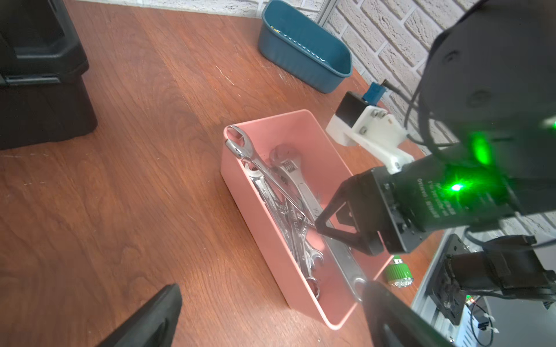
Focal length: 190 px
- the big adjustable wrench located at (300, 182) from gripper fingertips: 9 in
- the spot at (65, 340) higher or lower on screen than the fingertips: lower
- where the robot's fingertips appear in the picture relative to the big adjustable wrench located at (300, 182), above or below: below
